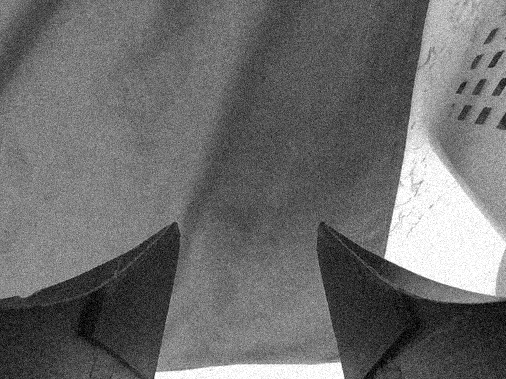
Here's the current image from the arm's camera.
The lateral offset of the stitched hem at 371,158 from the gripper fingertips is 6.7 centimetres right.
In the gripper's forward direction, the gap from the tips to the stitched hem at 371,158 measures 3.9 centimetres.
